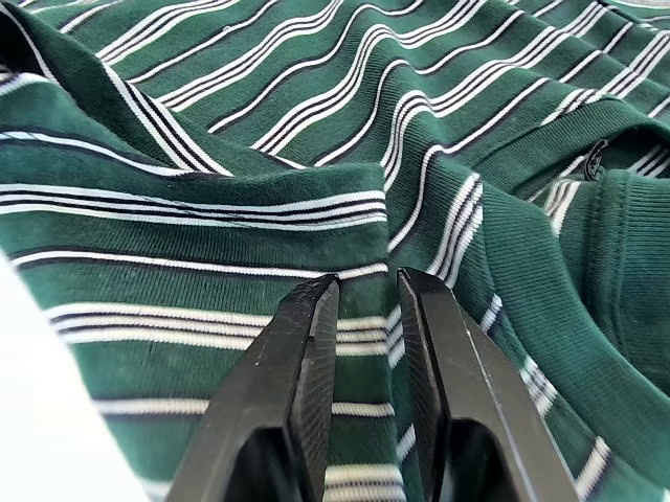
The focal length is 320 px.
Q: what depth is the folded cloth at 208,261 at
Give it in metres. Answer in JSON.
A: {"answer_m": 0.106}
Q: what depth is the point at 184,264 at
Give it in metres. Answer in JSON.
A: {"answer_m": 0.105}
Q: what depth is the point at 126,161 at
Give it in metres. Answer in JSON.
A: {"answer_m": 0.107}
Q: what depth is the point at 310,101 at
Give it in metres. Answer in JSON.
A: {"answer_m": 0.147}
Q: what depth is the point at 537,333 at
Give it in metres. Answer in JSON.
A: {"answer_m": 0.091}
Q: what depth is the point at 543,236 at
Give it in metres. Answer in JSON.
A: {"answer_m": 0.096}
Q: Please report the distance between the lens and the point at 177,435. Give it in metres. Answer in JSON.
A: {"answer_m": 0.086}
